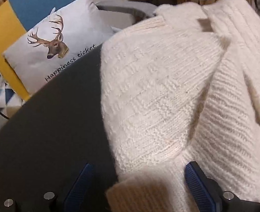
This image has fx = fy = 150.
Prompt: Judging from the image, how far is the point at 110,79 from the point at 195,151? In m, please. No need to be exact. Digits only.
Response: 0.13

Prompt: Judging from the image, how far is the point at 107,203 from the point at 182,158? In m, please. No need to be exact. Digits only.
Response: 0.08

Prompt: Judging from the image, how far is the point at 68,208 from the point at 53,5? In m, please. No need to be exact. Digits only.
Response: 0.89

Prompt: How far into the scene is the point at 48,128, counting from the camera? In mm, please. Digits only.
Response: 227

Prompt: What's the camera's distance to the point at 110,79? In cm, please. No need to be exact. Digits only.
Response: 19

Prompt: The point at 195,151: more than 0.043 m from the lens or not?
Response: Yes

